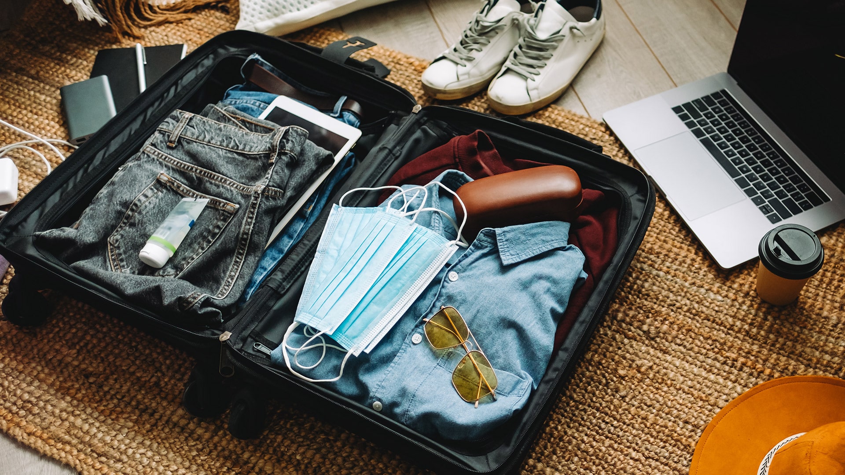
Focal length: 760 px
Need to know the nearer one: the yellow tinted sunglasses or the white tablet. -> the yellow tinted sunglasses
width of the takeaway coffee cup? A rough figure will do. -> About 81 millimetres across.
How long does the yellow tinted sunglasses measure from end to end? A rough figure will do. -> Around 127 millimetres, longest side.
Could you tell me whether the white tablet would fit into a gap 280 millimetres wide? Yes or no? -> yes
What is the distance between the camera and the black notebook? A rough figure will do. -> About 1337 millimetres from the camera.
